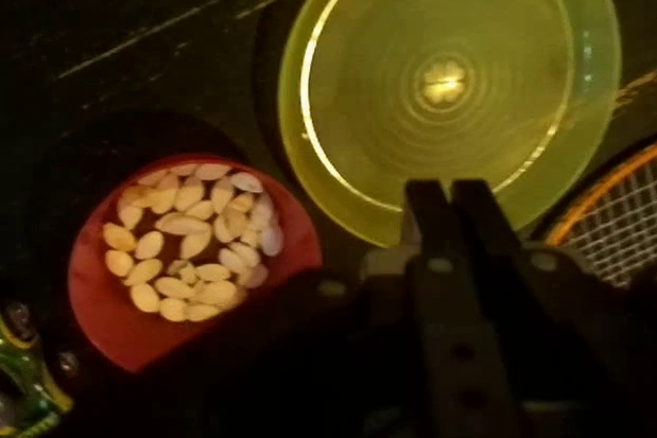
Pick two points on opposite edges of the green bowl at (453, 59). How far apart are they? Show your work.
Physical size ≈ 18.7 cm
Edge pixels: (279, 93), (619, 47)
Size in pixels = √((619 - 279)² + (93 - 47)²) = 343 px
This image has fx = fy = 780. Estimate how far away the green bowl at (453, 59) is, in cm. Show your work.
Distance = focal length × physical size / size in pixels = 780 × 18.7 / 343 = 42.5 cm
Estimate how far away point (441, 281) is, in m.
0.124
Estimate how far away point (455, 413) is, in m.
0.087
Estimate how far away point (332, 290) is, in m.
0.119
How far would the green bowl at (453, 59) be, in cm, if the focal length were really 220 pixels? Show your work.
Distance = focal length × physical size / size in pixels = 220 × 18.7 / 343 = 12.0 cm
